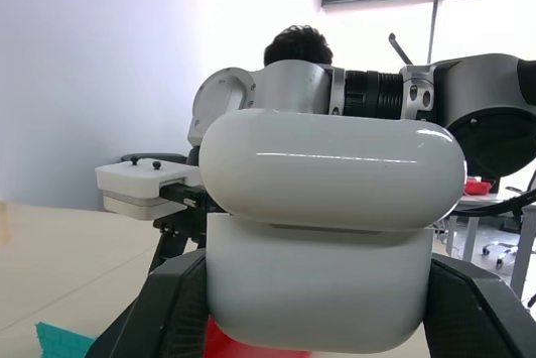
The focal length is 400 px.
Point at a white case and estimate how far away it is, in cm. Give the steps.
Pixel: (330, 242)
Edges: (207, 278), (426, 293)
Apparent span = √((426 − 207)² + (293 − 278)²) = 220 px
Physical span ≈ 4.8 cm
Depth = focal length × physical span / apparent span = 400 × 4.8 / 220 = 8.7 cm
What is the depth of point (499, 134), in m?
0.256
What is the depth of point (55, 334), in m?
0.269
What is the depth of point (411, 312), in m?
0.085
